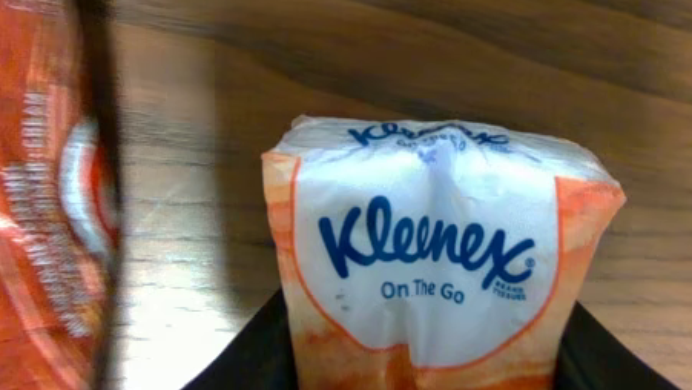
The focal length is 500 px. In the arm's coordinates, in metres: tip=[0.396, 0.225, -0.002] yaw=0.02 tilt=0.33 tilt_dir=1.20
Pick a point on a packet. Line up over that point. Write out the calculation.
Packet: at (439, 218)
Spot straight below the gripper: (405, 309)
Gap right in the picture ≈ 0.002 m
Gap up in the picture ≈ 0.026 m
Picture right, in the arm's axes = (cos(yaw), sin(yaw)) = (cos(0.02), sin(0.02)) = (1.000, 0.020)
Picture up, in the arm's axes = (-sin(yaw), cos(yaw)) = (-0.020, 1.000)
Move = gap right × picture right + gap up × picture up = 0.002 × (1.000, 0.020) + 0.026 × (-0.020, 1.000) = (0.001, 0.026) m
Goal = tip + move = (0.396, 0.225) + (0.001, 0.026) = (0.397, 0.251) m
Length of the move = √(0.001² + 0.026²) = 0.026 m
Lined up before moving (within 0.02 m)? 0.026 ≥ 0.02, so no
